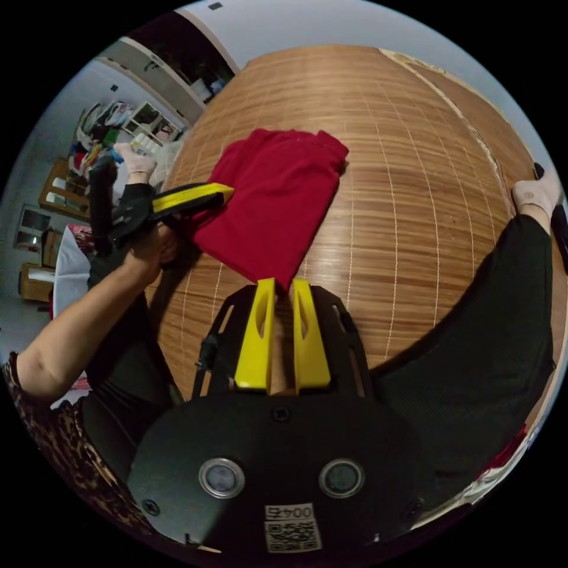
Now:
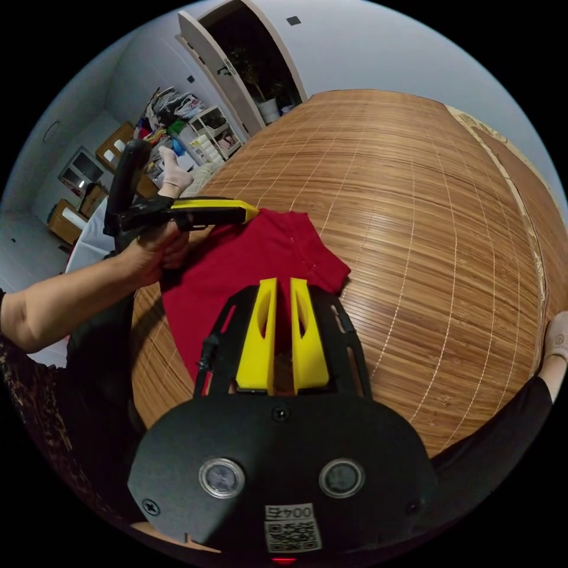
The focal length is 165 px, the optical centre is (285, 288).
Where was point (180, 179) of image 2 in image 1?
[145, 165]
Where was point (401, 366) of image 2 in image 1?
[407, 202]
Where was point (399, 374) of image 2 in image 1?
[409, 208]
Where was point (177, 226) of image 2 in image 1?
moved
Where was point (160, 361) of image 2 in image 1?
[197, 304]
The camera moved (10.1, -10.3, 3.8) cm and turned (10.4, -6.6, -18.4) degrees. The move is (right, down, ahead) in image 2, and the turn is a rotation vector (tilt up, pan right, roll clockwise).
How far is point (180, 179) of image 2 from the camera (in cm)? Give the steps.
In image 1: (145, 165)
Lens distortion: too large to triangulate
Depth by eye ≈ 53.2 cm
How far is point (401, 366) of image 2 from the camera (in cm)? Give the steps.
In image 1: (407, 202)
Lens distortion: too large to triangulate
Depth by eye ≈ 13.0 cm
